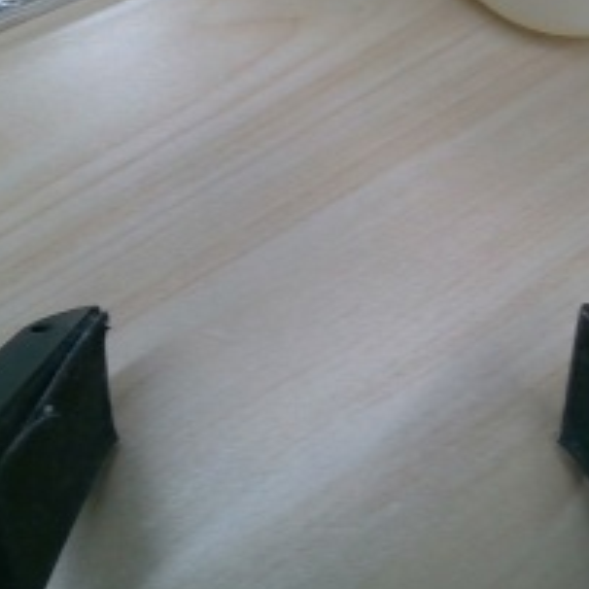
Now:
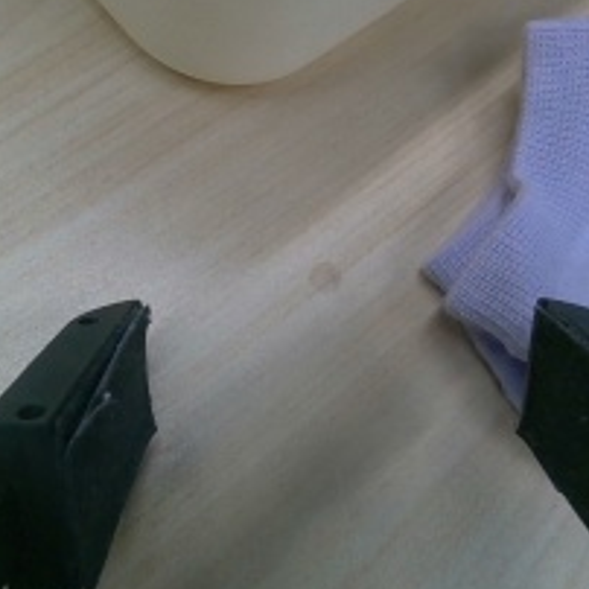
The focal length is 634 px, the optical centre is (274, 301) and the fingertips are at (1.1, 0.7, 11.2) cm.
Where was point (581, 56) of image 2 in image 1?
out of view
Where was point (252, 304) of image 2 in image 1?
out of view
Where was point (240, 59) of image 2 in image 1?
[584, 10]
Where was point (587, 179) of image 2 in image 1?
out of view
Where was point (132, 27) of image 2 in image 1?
out of view
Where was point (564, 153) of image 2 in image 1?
out of view
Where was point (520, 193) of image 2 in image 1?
out of view
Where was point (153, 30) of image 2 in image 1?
out of view
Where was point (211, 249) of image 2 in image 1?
[578, 162]
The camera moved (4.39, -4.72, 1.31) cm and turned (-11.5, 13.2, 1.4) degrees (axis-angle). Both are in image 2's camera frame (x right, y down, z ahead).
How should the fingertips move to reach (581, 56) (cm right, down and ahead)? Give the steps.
In image 1: out of view, so can't triangulate
Depth by eye ≈ 13.6 cm
Right of the camera = (x - centre x) * depth / focal length = (581 - 274) * 13.6 / 634 = 6.6 cm
Down from the camera = (y - centre y) * depth / focal length = (56 - 301) * 13.6 / 634 = -5.3 cm
From the fingertips = (right, down, depth) - fingertips = (6.6, -5.3, 13.6) - (1.1, 0.7, 11.2) = (5.5, -6.0, 2.4) cm
Between the fingers? no
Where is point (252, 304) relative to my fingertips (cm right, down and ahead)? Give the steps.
In image 1: out of view, so can't triangulate
Depth by eye ≈ 11.9 cm
Right of the camera = (x - centre x) * depth / focal length = (252 - 274) * 11.9 / 634 = -0.4 cm
Down from the camera = (y - centre y) * depth / focal length = (304 - 301) * 11.9 / 634 = 0.1 cm
From the fingertips = (right, down, depth) - fingertips = (-0.4, 0.1, 11.9) - (1.1, 0.7, 11.2) = (-1.5, -0.6, 0.7) cm
Between the fingers? maybe
